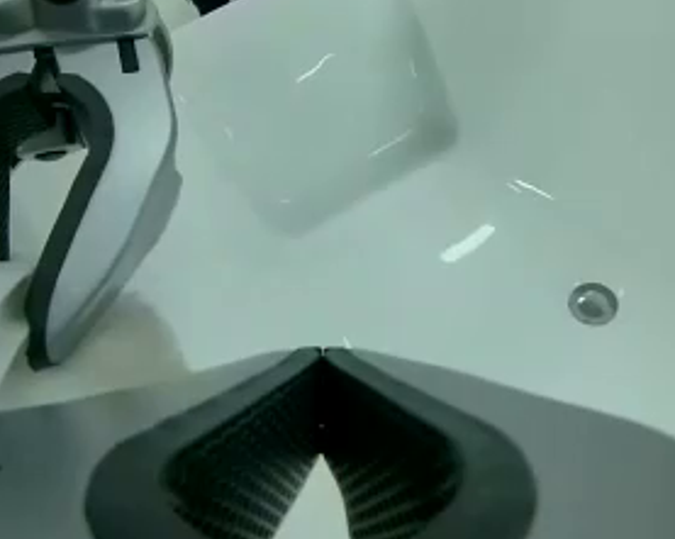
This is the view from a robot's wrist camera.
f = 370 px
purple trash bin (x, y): no purple trash bin in view
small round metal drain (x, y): column 590, row 303
